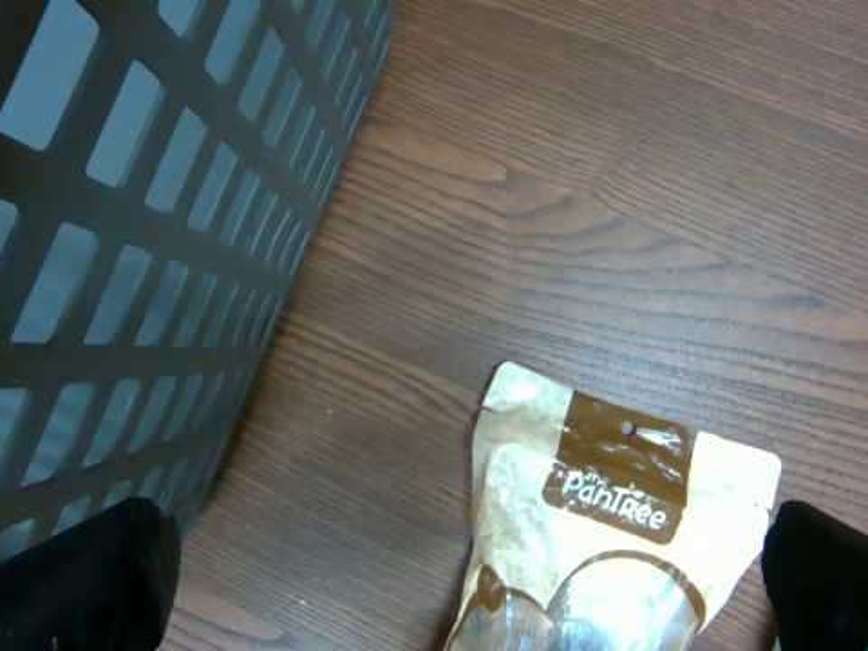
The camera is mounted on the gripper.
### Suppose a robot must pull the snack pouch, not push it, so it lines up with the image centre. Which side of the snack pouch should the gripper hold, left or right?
left

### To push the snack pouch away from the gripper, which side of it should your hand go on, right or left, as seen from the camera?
left

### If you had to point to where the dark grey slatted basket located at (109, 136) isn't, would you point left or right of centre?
right

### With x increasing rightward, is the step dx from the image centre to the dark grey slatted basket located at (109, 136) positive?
no

